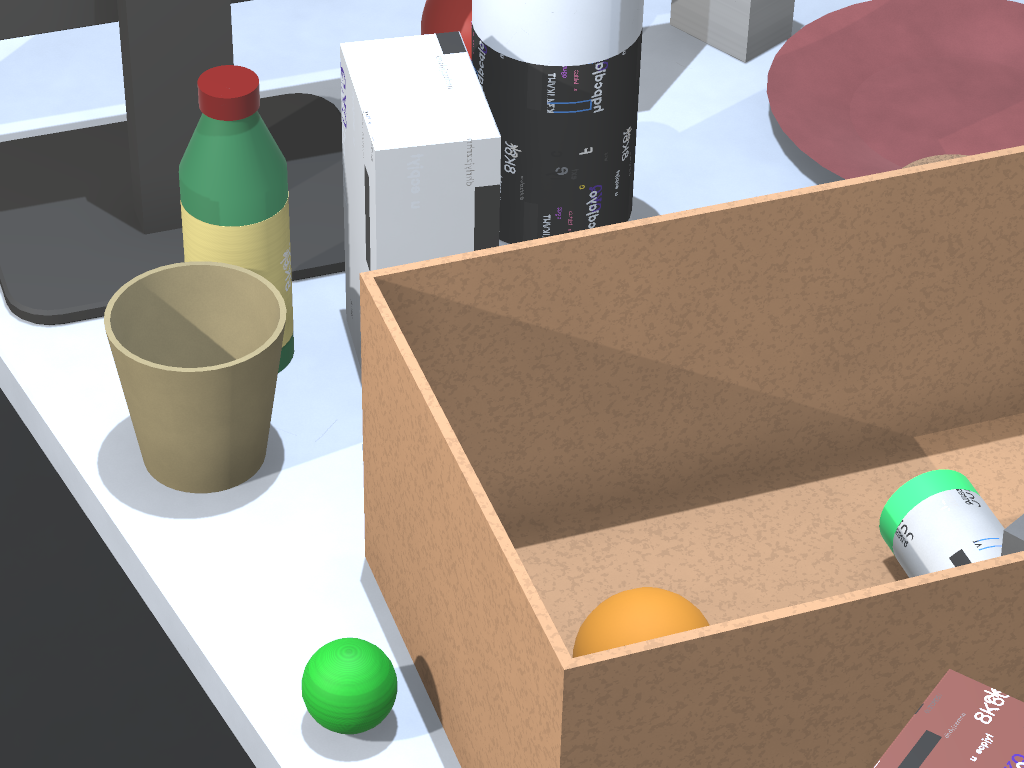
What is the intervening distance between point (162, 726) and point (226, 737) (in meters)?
0.071

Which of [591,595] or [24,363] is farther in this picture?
[24,363]

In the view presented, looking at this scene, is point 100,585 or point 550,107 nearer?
point 550,107

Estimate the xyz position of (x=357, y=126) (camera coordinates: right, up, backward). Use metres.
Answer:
(-0.075, 0.125, -1.316)

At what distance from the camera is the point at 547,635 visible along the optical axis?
40.26 inches

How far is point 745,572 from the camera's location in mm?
1297

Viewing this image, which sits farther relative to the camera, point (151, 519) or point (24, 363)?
point (24, 363)

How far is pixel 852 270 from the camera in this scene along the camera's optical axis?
1292 mm

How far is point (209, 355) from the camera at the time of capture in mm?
1365

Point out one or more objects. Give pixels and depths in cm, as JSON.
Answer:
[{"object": "ball", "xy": [349, 686], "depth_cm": 118.6}, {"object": "cup", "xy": [203, 405], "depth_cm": 129.1}]

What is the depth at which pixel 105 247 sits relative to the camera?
1.479 m

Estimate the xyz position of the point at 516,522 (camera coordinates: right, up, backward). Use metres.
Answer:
(0.002, -0.067, -1.319)

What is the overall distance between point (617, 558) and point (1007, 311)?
0.233 m

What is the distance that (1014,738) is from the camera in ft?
3.269

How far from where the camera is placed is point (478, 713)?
1.149 m

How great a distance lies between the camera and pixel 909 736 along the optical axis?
0.996 meters

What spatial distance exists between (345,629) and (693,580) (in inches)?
6.60

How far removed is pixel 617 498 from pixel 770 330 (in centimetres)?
11.4
